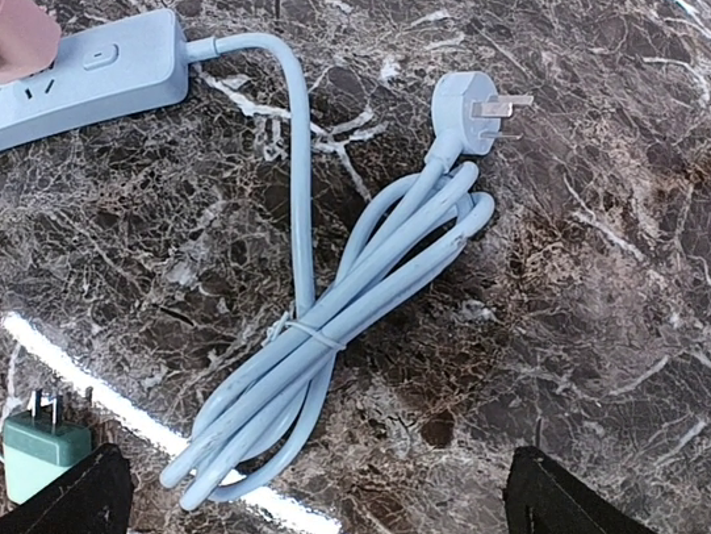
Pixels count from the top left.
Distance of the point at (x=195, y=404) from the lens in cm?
18.6 centimetres.
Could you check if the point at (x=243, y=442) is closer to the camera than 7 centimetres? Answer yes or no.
No.
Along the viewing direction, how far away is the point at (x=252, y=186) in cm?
19.6 centimetres.
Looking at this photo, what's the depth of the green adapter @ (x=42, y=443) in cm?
15.4 centimetres.
